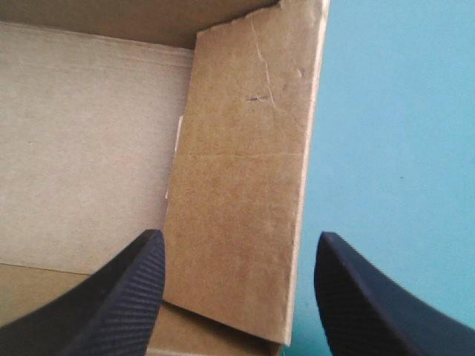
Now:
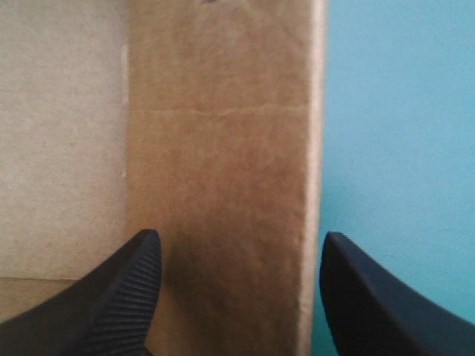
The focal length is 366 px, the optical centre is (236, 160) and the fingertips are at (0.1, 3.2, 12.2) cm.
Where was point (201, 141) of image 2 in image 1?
[237, 171]
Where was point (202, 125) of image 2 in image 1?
[239, 163]
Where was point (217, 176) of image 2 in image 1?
[248, 188]
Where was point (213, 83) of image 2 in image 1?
[249, 141]
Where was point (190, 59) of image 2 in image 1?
[234, 128]
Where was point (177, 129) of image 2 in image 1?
[218, 165]
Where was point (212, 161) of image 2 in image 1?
[244, 181]
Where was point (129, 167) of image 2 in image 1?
[173, 191]
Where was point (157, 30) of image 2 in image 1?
[211, 110]
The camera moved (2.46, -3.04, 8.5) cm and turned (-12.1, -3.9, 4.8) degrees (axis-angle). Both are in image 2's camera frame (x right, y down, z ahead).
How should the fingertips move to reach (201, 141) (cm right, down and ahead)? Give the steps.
Match in image 1: (237, 171)
Lens distortion: small
Without the rotation = (237, 171) rotated by (12.1, 3.9, -4.8) degrees = (260, 92)
Parallax in x = 260 - 201 = 59 px
Pixels from centre = 260 - 236 = 24 px
Depth = (focal length × move right - pixels from centre × move ahead) / parallax = (366 × 2.46 - 24 × 8.5) / 59 = (900.36 - 204) / 59 = 696.36 / 59 = 11.8 cm
Right of the camera = (x - centre x) × depth / focal length = (201 - 236) × 11.8 / 366 = -1.1 cm
Down from the camera = (y - centre y) × depth / focal length = (141 - 160) × 11.8 / 366 = -0.6 cm
From the fingertips = (right, down, depth) - fingertips = (-1.1, -0.6, 11.8) - (0.1, 3.2, 12.2) = (-1.2, -3.8, -0.4) cm
Between the fingers? no
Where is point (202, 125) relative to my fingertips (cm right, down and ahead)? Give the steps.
Match in image 1: (239, 163)
Lens distortion: small
Without the rotation = (239, 163) rotated by (12.1, 3.9, -4.8) degrees = (261, 83)
Parallax in x = 261 - 202 = 59 px
Pixels from centre = 261 - 236 = 25 px
Depth = (focal length × move right - pixels from centre × move ahead) / parallax = (366 × 2.46 - 25 × 8.5) / 59 = (900.36 - 212.5) / 59 = 687.86 / 59 = 11.7 cm
Right of the camera = (x - centre x) × depth / focal length = (202 - 236) × 11.7 / 366 = -1.1 cm
Down from the camera = (y - centre y) × depth / focal length = (125 - 160) × 11.7 / 366 = -1.1 cm
From the fingertips = (right, down, depth) - fingertips = (-1.1, -1.1, 11.7) - (0.1, 3.2, 12.2) = (-1.2, -4.3, -0.5) cm
Between the fingers? no
